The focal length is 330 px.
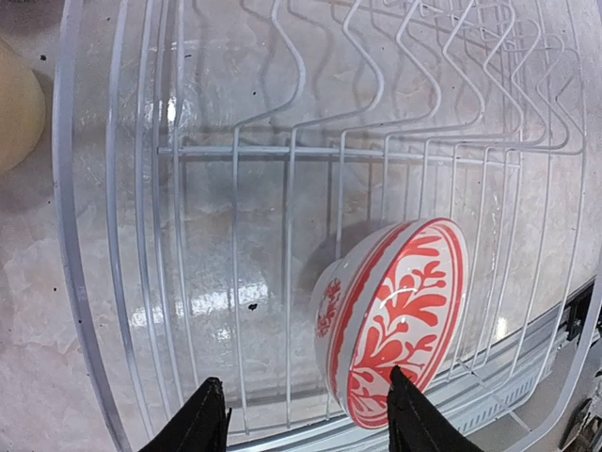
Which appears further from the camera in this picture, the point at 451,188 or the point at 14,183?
the point at 451,188

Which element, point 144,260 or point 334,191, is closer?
point 144,260

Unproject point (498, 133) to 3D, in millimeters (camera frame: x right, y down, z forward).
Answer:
(175, -83, 253)

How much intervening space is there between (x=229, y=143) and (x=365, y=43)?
0.116 metres

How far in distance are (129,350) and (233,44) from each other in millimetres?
208

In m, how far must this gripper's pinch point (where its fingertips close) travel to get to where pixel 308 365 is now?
0.151

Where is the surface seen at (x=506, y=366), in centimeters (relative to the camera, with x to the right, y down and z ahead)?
(24.6, 16.8, 32.3)

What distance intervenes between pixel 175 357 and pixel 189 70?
0.184 metres

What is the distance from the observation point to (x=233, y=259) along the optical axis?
0.659 feet

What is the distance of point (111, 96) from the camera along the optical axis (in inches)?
6.38

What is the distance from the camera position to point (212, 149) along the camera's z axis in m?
0.187

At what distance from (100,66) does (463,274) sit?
0.248m

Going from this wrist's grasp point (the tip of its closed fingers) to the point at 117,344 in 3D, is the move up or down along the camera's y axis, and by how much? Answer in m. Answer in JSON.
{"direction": "down", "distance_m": 0.028}

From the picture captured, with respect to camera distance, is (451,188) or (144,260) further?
(451,188)

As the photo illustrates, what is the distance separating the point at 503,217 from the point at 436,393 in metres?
0.185

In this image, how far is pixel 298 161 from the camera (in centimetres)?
20.4

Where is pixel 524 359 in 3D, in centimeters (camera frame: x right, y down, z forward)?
(28.4, 16.9, 33.5)

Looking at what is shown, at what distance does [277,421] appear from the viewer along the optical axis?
9.35 inches

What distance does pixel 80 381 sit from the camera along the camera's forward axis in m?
0.184

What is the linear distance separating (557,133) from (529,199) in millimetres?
95

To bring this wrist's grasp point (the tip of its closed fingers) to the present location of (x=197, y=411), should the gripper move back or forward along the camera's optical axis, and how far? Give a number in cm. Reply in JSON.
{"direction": "back", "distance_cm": 2.2}

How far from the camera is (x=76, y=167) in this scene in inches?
6.42

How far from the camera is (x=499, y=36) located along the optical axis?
0.237 meters

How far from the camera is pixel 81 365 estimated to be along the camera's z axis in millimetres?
182

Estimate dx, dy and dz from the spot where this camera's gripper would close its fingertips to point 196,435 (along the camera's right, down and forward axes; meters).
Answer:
(-0.027, 0.000, -0.027)
